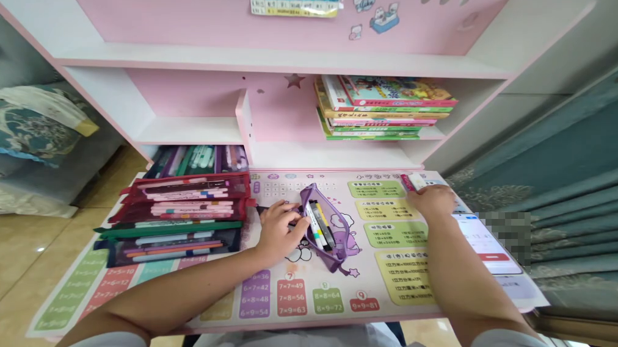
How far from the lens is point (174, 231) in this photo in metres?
0.313

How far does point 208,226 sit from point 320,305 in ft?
0.863

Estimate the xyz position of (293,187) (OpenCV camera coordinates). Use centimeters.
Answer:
(-4.0, 4.8, 47.3)

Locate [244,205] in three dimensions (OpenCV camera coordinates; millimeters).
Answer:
(-127, 84, 351)

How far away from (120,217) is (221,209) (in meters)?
0.172

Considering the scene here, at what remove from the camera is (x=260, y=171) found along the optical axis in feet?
1.665

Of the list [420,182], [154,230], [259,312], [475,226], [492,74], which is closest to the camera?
[259,312]

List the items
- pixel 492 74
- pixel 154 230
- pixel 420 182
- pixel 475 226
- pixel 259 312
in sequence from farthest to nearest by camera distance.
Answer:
pixel 420 182, pixel 475 226, pixel 492 74, pixel 154 230, pixel 259 312

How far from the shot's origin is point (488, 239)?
0.420 meters

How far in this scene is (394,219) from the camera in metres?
0.438

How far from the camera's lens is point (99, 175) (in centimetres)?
111.7

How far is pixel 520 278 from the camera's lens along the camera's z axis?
0.375 metres

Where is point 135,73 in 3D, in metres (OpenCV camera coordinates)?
(-0.378, -0.286, 0.404)

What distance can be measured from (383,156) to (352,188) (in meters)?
0.230

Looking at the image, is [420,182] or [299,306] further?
[420,182]

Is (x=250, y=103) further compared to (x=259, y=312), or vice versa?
(x=250, y=103)

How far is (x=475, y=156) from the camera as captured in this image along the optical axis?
98.7 centimetres

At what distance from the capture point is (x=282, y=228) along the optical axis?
0.971ft

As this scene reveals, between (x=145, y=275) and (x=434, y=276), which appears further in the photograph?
(x=434, y=276)

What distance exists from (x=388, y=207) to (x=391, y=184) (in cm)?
9.8

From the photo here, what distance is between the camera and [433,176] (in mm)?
566

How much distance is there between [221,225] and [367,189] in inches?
14.34

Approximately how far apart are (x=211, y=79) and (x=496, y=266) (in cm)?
77.5
